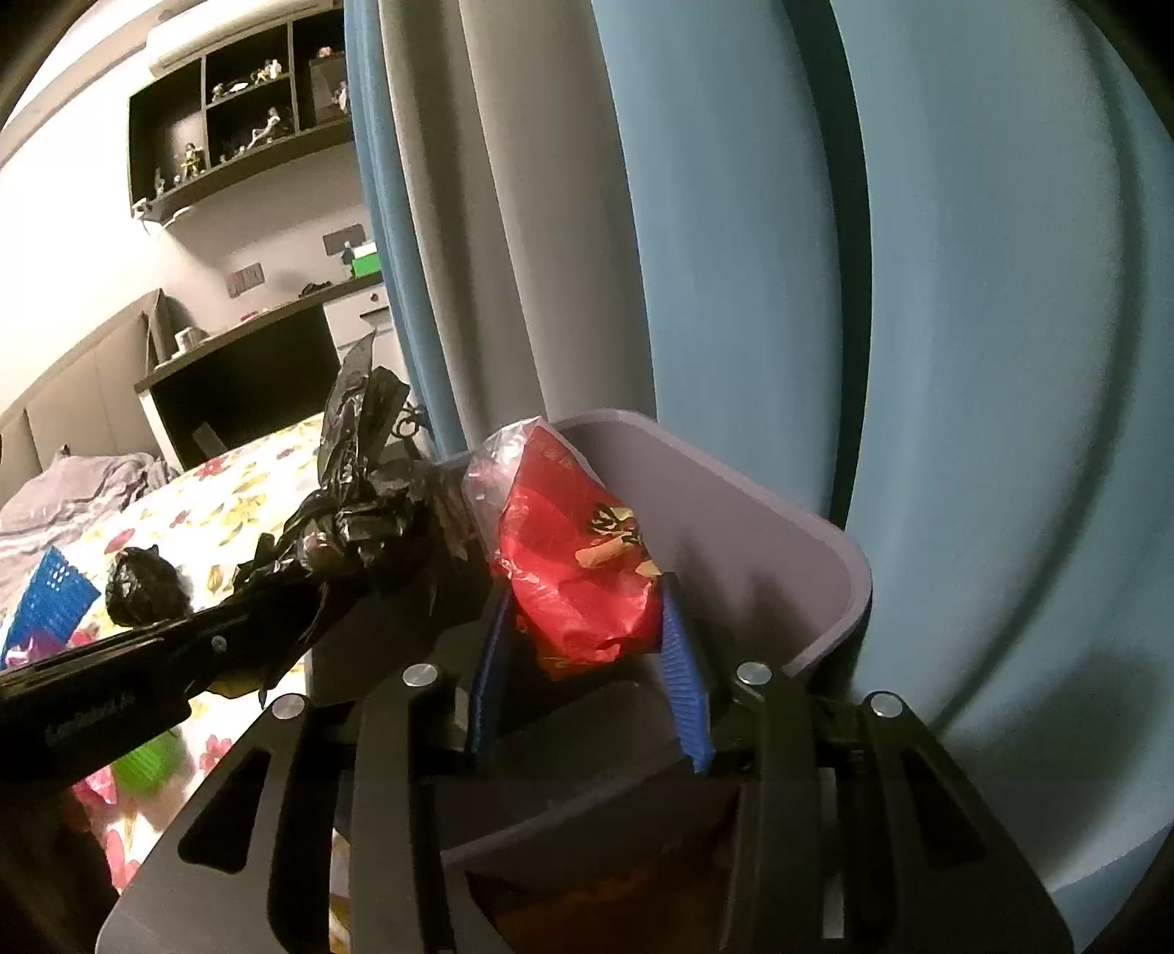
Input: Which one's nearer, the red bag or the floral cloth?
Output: The red bag
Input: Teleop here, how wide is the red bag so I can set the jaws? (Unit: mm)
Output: 39 mm
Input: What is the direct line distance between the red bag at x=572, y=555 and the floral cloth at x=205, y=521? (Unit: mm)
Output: 473 mm
